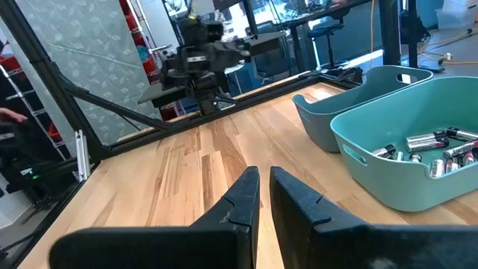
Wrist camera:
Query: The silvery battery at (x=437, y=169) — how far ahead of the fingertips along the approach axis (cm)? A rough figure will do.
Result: 16 centimetres.
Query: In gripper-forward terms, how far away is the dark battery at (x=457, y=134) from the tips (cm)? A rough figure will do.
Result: 22 centimetres.
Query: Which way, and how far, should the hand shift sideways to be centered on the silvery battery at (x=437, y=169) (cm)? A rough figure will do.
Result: Right 22 centimetres.
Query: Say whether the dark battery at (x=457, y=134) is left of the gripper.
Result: No.
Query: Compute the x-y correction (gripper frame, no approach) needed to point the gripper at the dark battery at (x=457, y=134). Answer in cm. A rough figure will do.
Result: Right 29 centimetres and down 6 centimetres.
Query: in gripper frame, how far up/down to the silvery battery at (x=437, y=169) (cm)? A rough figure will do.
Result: Down 8 centimetres.
